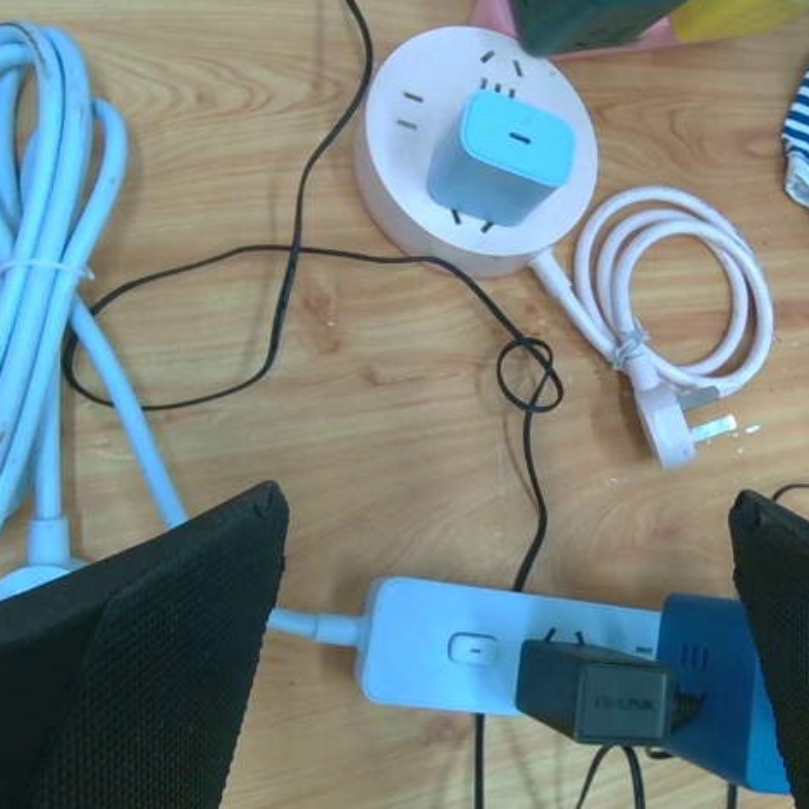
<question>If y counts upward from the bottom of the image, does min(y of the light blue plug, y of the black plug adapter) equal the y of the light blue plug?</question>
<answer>No.</answer>
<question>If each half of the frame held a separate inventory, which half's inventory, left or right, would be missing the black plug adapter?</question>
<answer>Left.</answer>
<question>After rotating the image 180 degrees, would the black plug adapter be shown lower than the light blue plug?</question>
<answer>No.</answer>
